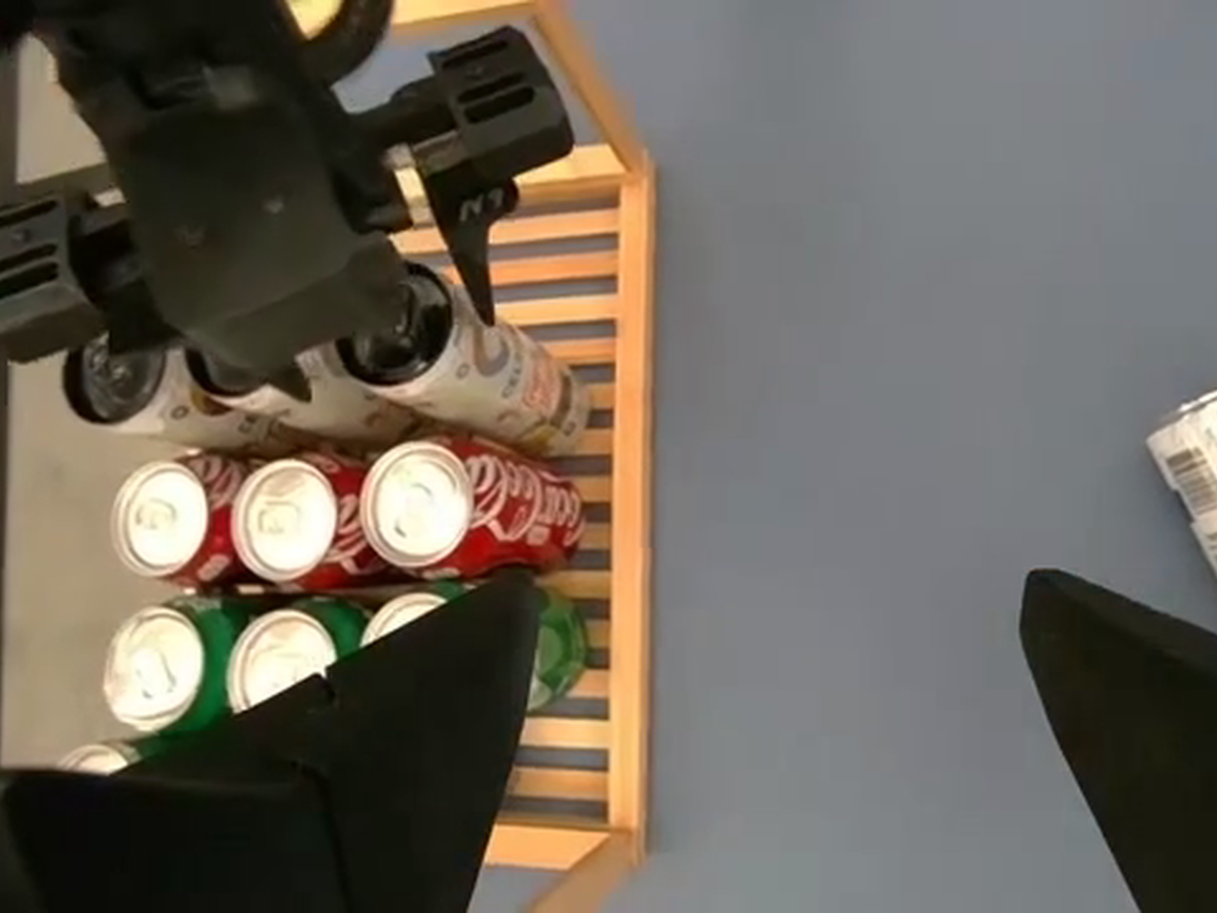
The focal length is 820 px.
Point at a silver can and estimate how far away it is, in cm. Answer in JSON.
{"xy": [457, 369], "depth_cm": 34.3}
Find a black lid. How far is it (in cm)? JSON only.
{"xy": [107, 381], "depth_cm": 36.2}
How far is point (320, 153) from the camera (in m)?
0.21
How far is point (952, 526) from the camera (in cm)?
42.5
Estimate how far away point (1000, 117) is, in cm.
45.5
